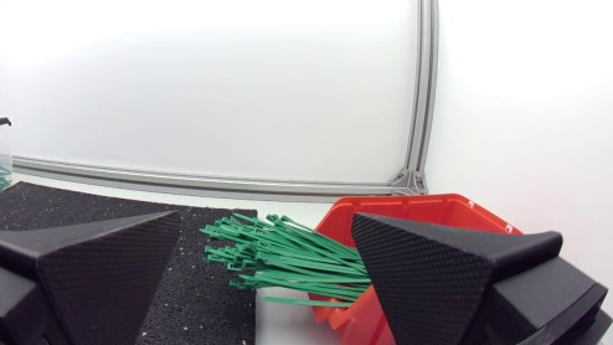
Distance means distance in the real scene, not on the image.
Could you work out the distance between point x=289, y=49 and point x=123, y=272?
57.9 cm
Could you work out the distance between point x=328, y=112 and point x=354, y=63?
12.6 cm
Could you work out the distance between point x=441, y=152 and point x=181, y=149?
58.6 cm
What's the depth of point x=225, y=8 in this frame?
50.8 cm
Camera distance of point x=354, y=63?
59.3 cm
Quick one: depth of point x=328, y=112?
61.8 cm
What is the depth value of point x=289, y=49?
56.1 cm
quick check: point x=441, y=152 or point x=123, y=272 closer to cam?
point x=123, y=272
